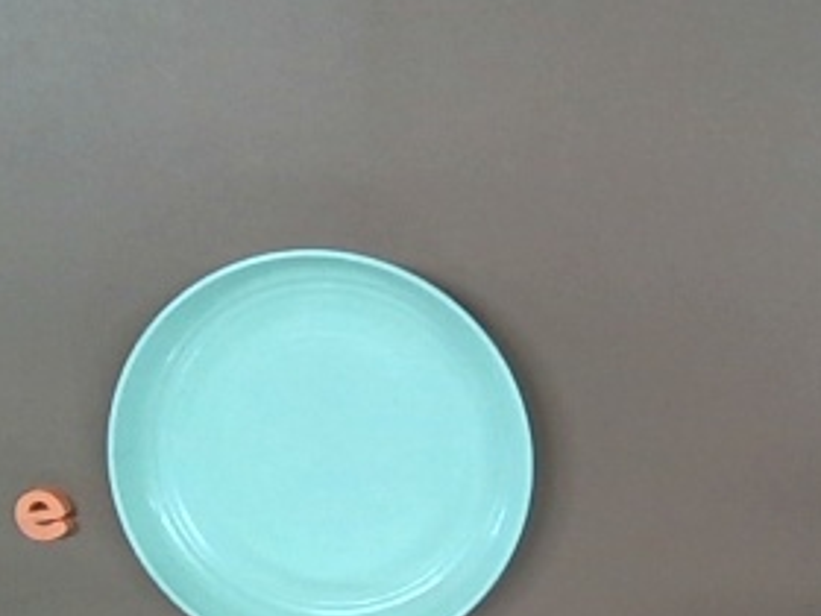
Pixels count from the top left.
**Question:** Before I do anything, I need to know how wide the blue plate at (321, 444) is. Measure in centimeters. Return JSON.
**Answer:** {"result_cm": 19.8}

